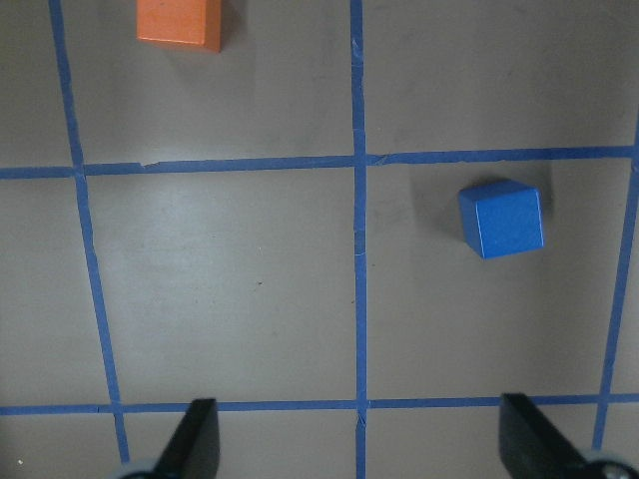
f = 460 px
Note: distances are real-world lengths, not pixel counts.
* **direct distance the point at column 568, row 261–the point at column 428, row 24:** 24.1 cm
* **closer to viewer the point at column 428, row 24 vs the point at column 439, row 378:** the point at column 428, row 24
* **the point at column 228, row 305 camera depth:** 43.6 cm
